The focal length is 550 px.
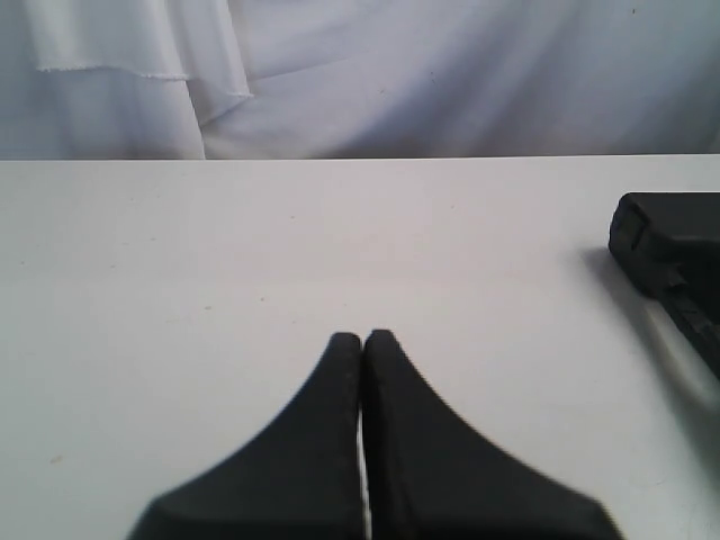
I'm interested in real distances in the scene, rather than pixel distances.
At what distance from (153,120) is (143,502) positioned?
658mm

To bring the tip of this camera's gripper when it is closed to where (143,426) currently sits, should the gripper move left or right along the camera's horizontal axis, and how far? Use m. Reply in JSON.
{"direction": "left", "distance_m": 0.131}

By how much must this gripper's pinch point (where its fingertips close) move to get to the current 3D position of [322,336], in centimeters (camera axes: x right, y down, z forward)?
(-2.8, 3.5, 28.2)

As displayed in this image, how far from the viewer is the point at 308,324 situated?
1.353 feet

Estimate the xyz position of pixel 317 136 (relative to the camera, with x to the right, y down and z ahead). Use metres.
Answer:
(-0.066, -0.177, 0.901)

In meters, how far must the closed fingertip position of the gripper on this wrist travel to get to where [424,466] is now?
0.05

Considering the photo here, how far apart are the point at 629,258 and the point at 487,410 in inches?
7.47

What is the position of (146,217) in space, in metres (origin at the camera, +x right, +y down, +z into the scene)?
(-0.214, -0.028, 0.564)

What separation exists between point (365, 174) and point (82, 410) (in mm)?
388

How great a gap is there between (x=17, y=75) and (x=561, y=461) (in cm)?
86.2

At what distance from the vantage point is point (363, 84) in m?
0.85

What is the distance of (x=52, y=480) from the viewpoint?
307 millimetres

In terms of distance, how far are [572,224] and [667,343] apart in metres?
0.17

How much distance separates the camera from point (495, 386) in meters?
0.36

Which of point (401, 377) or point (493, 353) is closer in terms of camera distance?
point (401, 377)

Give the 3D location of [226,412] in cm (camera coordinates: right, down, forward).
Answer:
(-8.1, 10.3, 34.4)

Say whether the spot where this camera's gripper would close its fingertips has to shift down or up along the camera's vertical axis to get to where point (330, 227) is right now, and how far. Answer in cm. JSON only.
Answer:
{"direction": "up", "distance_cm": 4.9}

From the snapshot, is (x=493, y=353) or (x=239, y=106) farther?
(x=239, y=106)

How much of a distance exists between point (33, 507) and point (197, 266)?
0.23 meters

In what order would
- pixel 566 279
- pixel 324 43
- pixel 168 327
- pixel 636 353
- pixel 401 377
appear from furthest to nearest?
pixel 324 43, pixel 566 279, pixel 168 327, pixel 636 353, pixel 401 377

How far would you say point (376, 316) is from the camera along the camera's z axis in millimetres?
418

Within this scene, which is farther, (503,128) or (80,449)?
(503,128)

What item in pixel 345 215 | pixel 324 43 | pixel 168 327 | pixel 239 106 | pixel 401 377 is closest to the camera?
pixel 401 377

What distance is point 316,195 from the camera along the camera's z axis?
23.54 inches

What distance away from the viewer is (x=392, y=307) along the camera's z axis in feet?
1.40

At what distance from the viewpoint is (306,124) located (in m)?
0.89

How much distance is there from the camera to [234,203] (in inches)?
23.04
